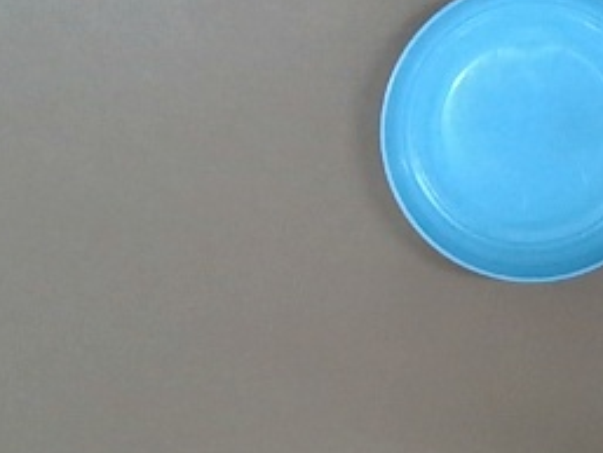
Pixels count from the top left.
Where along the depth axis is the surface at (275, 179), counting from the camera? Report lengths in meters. 0.634
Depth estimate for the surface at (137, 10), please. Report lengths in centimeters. 62.3
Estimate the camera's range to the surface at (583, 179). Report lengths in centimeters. 59.9
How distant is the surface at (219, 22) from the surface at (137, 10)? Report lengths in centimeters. 5.6
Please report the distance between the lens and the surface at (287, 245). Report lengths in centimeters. 64.2
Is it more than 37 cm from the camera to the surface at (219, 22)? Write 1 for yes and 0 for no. 1
